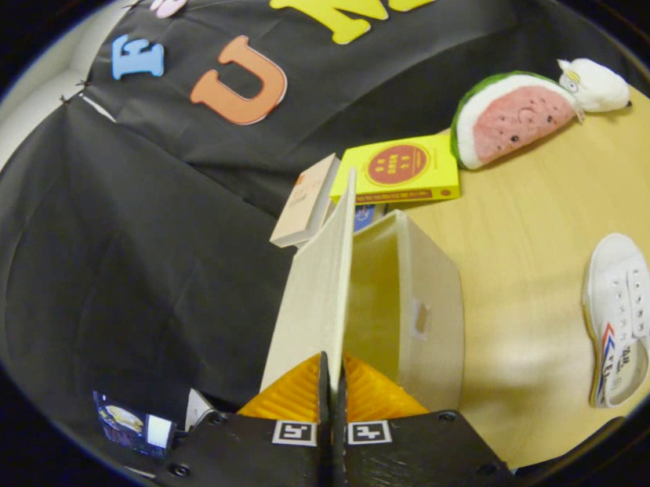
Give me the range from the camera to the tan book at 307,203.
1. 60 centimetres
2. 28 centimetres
1
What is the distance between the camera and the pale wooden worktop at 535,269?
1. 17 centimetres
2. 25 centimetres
2
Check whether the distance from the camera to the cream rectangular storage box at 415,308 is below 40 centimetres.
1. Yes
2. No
1
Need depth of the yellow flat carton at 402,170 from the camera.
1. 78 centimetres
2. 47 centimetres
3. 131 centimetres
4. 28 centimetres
2
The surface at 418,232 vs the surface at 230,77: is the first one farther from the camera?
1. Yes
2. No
2
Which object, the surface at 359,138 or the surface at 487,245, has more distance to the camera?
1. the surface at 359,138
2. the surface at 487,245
1
